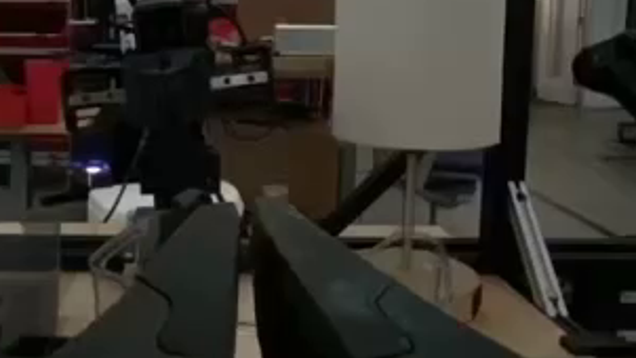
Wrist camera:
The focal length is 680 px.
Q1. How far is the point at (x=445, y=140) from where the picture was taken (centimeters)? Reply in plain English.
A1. The point at (x=445, y=140) has a depth from the camera of 63 cm.

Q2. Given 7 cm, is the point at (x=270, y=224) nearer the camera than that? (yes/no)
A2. No

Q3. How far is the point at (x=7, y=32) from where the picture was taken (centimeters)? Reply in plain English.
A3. The depth of the point at (x=7, y=32) is 337 cm.

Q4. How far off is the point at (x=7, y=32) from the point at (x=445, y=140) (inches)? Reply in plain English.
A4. A straight line from the point at (x=445, y=140) to the point at (x=7, y=32) would be 131 in long.

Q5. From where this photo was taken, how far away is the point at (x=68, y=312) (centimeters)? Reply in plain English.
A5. The point at (x=68, y=312) is at a depth of 64 cm.

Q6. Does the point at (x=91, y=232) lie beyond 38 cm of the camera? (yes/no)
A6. Yes

